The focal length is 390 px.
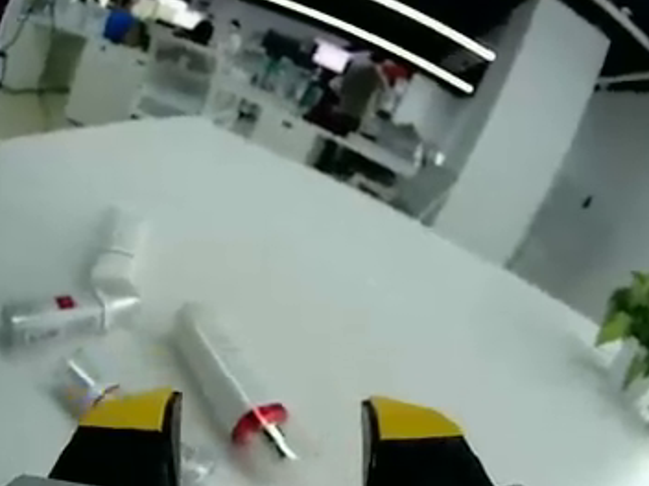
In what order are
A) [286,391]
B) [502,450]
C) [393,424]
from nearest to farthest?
[393,424], [286,391], [502,450]

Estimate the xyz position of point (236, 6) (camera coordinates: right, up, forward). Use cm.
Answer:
(-115.3, 333.5, 467.2)

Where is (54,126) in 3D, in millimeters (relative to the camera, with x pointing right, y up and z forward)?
(-2077, 897, 2403)

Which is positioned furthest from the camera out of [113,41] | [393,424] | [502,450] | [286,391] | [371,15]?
[371,15]

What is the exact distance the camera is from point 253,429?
9.47 inches

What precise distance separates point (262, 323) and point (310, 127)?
2.22 m

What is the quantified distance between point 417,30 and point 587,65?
9.476ft

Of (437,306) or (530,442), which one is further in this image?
(437,306)

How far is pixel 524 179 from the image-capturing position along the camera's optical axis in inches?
109.62

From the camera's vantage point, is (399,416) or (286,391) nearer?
(399,416)

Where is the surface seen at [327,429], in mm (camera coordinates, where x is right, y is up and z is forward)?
(6, -162, 313)

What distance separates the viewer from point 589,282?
8.818 feet

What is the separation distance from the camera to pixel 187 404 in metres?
0.27

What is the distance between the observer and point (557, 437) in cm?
44.8

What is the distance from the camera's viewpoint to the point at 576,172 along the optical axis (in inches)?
134.97

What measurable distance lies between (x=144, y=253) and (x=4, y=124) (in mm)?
2756

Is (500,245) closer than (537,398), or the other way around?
(537,398)

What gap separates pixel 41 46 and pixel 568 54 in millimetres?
4638

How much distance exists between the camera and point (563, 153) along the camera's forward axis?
2.69 meters

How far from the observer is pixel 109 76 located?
2.34 metres

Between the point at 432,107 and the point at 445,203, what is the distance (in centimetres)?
297.2

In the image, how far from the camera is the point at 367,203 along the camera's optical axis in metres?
1.13

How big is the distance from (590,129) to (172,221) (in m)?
4.35
